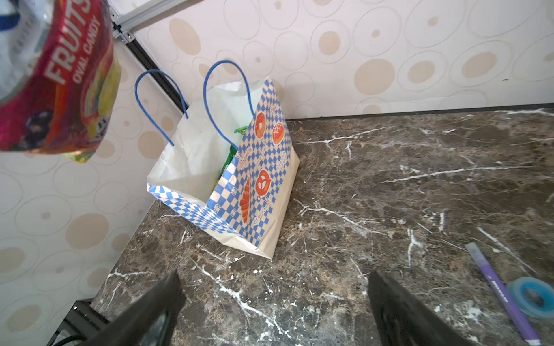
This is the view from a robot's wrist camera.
the purple pen side relative to gripper (left/right): Right.
the purple pen vertical alignment error from the gripper axis, hand camera: 21.3 centimeters down.
fingers to the purple pen forward along the gripper's axis: 13.1 centimeters.
the checkered paper bag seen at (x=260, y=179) left/right of gripper: Left.
the checkered paper bag approach depth from the fingertips: 28.1 centimeters.
